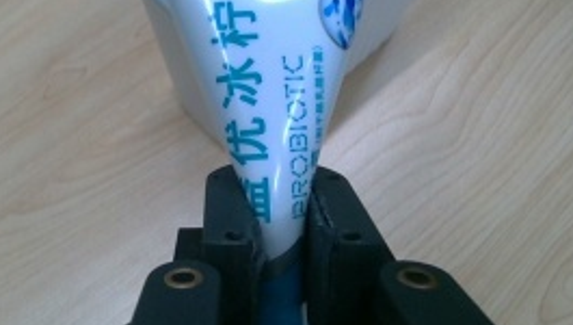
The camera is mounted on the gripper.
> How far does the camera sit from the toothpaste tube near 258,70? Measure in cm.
About 8.0 centimetres
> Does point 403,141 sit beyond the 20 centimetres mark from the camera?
Yes
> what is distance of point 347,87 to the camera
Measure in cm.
About 29.4 centimetres
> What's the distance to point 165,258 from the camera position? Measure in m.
About 0.248 metres
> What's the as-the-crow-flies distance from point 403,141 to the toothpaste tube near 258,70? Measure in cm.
About 21.6 centimetres
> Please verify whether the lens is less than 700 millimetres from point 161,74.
Yes
